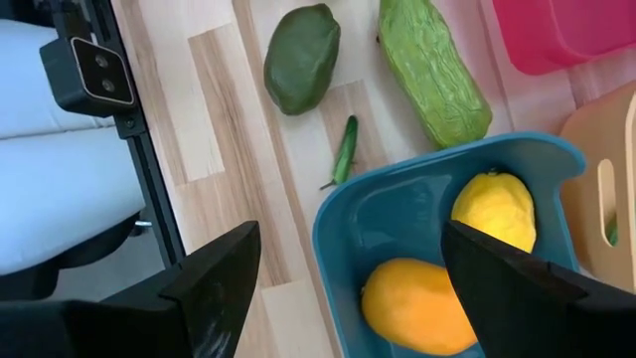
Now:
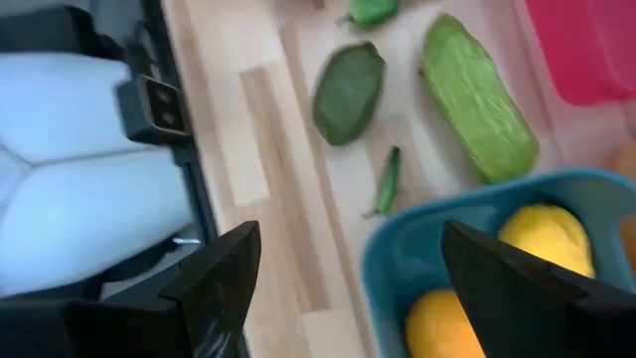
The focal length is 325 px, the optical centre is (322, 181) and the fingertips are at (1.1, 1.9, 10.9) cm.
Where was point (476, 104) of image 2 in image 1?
[430, 70]
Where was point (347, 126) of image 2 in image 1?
[302, 95]
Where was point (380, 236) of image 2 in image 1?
[332, 203]
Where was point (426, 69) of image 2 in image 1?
[382, 34]
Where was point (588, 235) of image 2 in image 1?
[533, 199]
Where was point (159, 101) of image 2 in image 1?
[97, 67]
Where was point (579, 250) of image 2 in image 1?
[526, 214]
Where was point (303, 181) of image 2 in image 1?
[258, 152]
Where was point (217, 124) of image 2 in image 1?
[165, 94]
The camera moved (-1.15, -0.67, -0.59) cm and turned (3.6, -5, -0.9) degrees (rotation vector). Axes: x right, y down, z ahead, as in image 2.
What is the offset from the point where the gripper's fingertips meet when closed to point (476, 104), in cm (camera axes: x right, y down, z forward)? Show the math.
Match in image 1: (430, 70)
Lens distortion: small
Corrected for the turn = (430, 70) rotated by (-3.6, 5, 0.9) degrees = (462, 91)
Disparity in x = 462 - 476 = -14 px
Pixels from centre = 462 - 322 = 140 px
Depth = (focal length × move right - pixels from centre × move ahead) / disparity = (325 × (-1.15) - 140 × (-0.59)) / (-14) = (-373.75 - (-82.6)) / (-14) = -291.15 / (-14) = 20.8 cm
Right of the camera = (x - centre x) × depth / focal length = (476 - 322) × 20.8 / 325 = 9.9 cm
Down from the camera = (y - centre y) × depth / focal length = (104 - 181) × 20.8 / 325 = -4.9 cm
Offset = (right, down, depth) - fingertips = (9.9, -4.9, 20.8) - (1.1, 1.9, 10.9) = (8.8, -6.8, 9.9) cm
If I closed now, would that point be between the fingertips? no
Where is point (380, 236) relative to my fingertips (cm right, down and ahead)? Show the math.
Match in image 1: (332, 203)
Lens distortion: small
Corrected for the turn = (332, 203) rotated by (-3.6, 5, 0.9) degrees = (360, 224)
Disparity in x = 360 - 380 = -20 px
Pixels from centre = 360 - 322 = 38 px
Depth = (focal length × move right - pixels from centre × move ahead) / disparity = (325 × (-1.15) - 38 × (-0.59)) / (-20) = (-373.75 - (-22.42)) / (-20) = -351.33 / (-20) = 17.6 cm
Right of the camera = (x - centre x) × depth / focal length = (380 - 322) × 17.6 / 325 = 3.1 cm
Down from the camera = (y - centre y) × depth / focal length = (236 - 181) × 17.6 / 325 = 3.0 cm
Offset = (right, down, depth) - fingertips = (3.1, 3.0, 17.6) - (1.1, 1.9, 10.9) = (2.0, 1.1, 6.7) cm
If I closed now, would that point be between the fingertips? no
